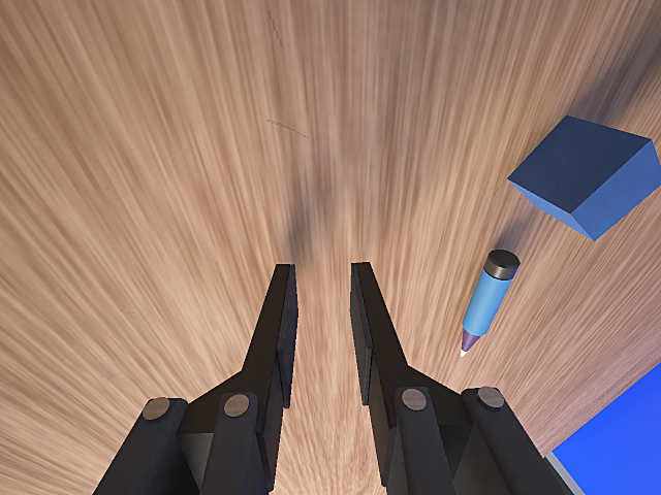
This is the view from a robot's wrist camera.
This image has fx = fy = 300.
Q: Tell me which way, left or right, the TCP should go for the marker.
A: right
Q: In the wrist cam view, is the marker up or down from where the gripper points, and by how much (centimetres)? Count up as positive.
A: -2.5
Q: Please check if the fingers are aligned to point (x=422, y=126) within 3 centimetres. Reply YES or NO.
A: NO
Q: I need the offset from my fingertips to the block along my own left/right, up/down and forward/back axes. (in centimetres) Positive means right and up and forward.
A: (8.9, 4.3, 0.3)
Q: I need the approach-axis distance from the fingertips to point (x=571, y=9). (in centimetres)
A: 1.5
